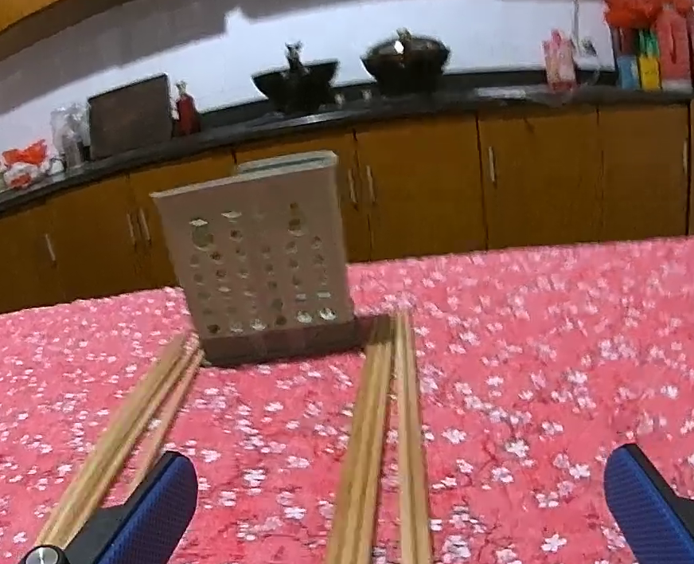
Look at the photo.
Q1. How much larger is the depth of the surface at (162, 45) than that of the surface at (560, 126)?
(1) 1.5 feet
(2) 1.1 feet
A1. (1)

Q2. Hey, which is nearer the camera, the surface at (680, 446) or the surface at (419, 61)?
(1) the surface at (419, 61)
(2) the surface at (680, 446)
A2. (2)

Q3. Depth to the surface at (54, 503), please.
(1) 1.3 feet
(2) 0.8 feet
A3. (2)

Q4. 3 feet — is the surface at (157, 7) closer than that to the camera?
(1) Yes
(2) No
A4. (2)

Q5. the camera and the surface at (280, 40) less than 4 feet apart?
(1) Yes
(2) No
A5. (2)

